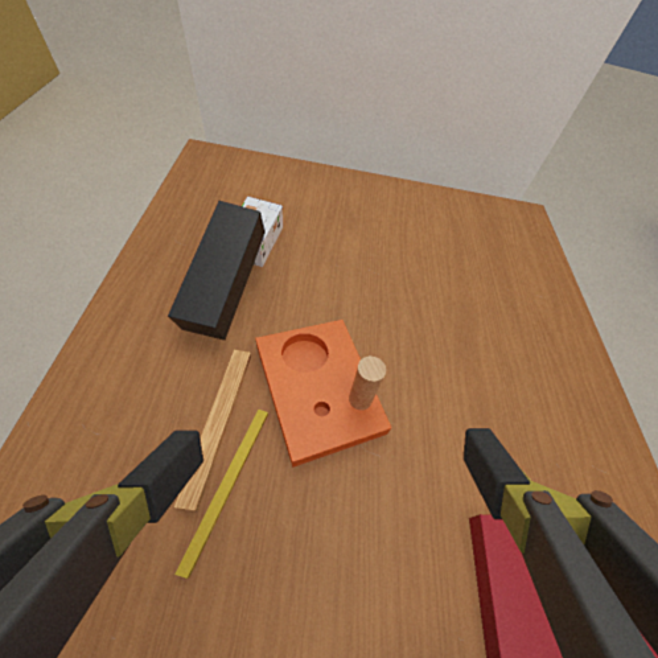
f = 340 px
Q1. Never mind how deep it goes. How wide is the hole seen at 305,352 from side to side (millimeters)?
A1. Approx. 46 millimetres

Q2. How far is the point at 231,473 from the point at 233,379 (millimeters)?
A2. Approx. 86 millimetres

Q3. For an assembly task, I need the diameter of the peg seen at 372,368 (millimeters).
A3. Approx. 23 millimetres

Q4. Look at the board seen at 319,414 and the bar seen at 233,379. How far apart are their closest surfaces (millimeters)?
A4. Approx. 8 millimetres

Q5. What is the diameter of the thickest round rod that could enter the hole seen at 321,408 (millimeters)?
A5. Approx. 15 millimetres

